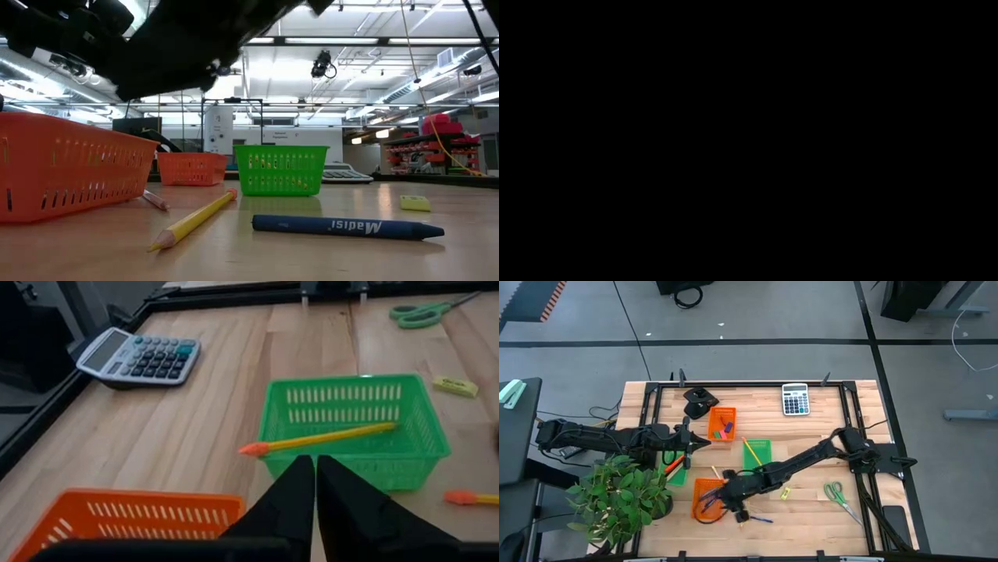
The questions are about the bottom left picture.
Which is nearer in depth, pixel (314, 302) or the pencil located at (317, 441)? the pencil located at (317, 441)
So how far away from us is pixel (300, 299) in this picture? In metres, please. 0.649 metres
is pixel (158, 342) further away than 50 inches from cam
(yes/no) no
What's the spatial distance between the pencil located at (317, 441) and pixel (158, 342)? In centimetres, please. 34.6 centimetres
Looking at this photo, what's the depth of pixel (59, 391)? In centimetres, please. 49.7 centimetres
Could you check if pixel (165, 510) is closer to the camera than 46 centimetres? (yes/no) yes
